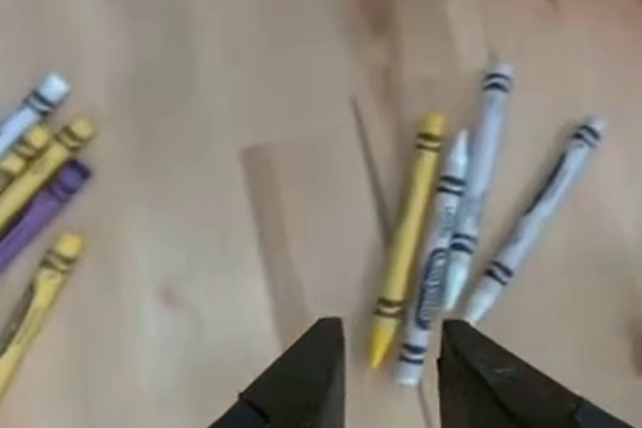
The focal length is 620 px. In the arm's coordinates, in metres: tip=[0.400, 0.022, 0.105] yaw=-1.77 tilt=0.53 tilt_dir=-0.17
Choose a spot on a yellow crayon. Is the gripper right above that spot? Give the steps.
Yellow crayon: pixel (389, 311)
Spot straight below the gripper: (380, 356)
Gap right in the image ≈ 0.002 m
Gap up in the image ≈ 0.016 m
Image right, in the arm's axes = (cos(yaw), sin(yaw)) = (cos(-1.77), sin(-1.77)) = (-0.198, -0.980)
Image up, in the arm's axes = (-sin(yaw), cos(yaw)) = (0.980, -0.198)
Move = gap right × image right + gap up × image up = 0.002 × (-0.198, -0.980) + 0.016 × (0.980, -0.198) = (0.015, -0.005) m
Target = tip + move = (0.400, 0.022) + (0.015, -0.005) = (0.415, 0.017) m
Length of the move = √(0.015² + (-0.005)²) = 0.016 m
Lined up (within 0.02 m)? 0.016 < 0.02, so yes
